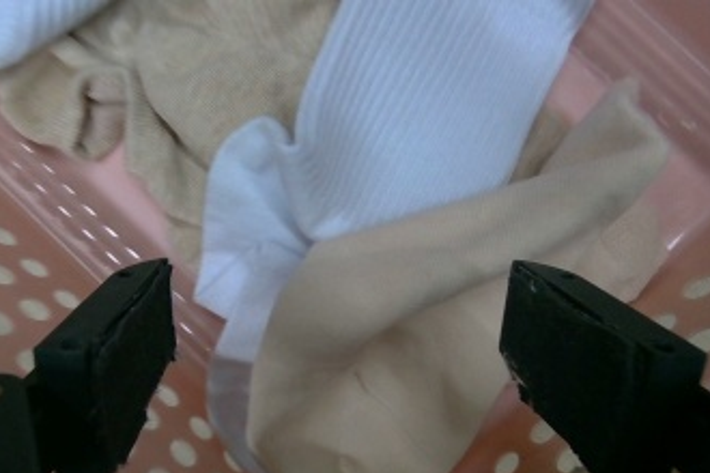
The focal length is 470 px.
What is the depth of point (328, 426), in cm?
14.6
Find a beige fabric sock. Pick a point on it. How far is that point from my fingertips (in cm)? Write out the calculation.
Where the fingertips would meet: at (333, 284), depth ≈ 11.2 cm
Beige fabric sock: at (381, 375), depth ≈ 14.4 cm
Forward = object depth − fingertip depth = 14.4 − 11.2 = 3.2 cm
Right of the fingertips ≈ 1.8 cm
Down from the fingertips ≈ 3.0 cm
Total distance = √(forward² + right² + down²) = √(3.2² + 1.8² + 3.0²) = 4.7 cm
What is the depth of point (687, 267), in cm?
14.1
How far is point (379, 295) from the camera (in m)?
0.117
